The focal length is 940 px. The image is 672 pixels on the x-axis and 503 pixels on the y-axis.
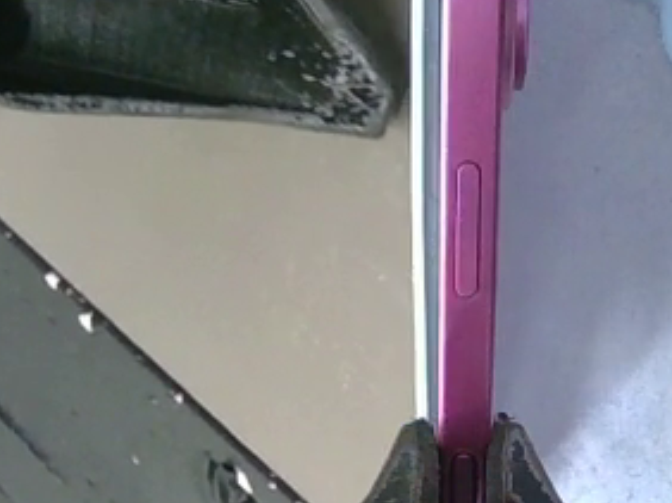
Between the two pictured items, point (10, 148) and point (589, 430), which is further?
point (10, 148)

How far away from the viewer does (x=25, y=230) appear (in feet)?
0.975

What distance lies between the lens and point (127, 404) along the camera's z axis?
0.935ft

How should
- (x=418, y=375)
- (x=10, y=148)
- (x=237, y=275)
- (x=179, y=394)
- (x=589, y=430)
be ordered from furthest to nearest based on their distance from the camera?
(x=10, y=148), (x=179, y=394), (x=237, y=275), (x=418, y=375), (x=589, y=430)

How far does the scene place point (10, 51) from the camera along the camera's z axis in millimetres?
175

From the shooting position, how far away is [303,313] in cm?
23.4

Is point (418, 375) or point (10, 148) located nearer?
point (418, 375)

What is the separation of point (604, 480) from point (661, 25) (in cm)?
9.2

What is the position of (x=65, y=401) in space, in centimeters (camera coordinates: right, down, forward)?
(-8.2, 4.7, 30.2)

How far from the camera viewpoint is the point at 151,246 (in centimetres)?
26.3

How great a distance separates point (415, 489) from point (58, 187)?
0.199 m

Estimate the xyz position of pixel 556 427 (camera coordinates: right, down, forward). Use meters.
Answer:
(0.047, 0.038, 0.195)

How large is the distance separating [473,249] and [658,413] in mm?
83

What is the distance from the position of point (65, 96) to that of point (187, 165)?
72 millimetres

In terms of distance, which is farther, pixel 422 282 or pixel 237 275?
pixel 237 275

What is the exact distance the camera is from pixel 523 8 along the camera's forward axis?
0.124m

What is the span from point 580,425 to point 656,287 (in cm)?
3.6

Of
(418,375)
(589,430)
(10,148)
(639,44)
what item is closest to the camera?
(639,44)

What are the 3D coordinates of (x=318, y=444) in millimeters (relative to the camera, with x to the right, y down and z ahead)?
(-4, 50, 242)

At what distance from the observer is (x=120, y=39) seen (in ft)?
0.582

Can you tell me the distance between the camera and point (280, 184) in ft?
0.750

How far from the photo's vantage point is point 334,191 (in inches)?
8.61

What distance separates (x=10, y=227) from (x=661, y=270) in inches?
8.08
